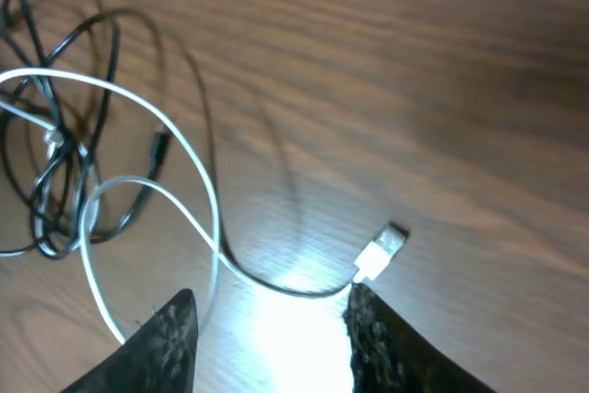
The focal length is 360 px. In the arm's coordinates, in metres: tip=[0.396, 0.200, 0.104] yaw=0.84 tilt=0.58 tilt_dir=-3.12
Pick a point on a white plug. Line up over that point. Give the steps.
White plug: at (373, 259)
Where the gripper would land: (347, 256)
Error right in the image ≈ 0.014 m
Error up in the image ≈ 0.001 m
Image right, in the arm's axes = (cos(yaw), sin(yaw)) = (cos(0.84), sin(0.84)) = (0.667, 0.745)
Image up, in the arm's axes = (-sin(yaw), cos(yaw)) = (-0.745, 0.667)
Move = error right × image right + error up × image up = 0.014 × (0.667, 0.745) + 0.001 × (-0.745, 0.667) = (0.009, 0.011) m
Goal = tip + move = (0.396, 0.200) + (0.009, 0.011) = (0.405, 0.211) m
Distance to move = √(0.009² + 0.011²) = 0.014 m
Already lined up (within 0.02 m)? 0.014 < 0.02, so yes
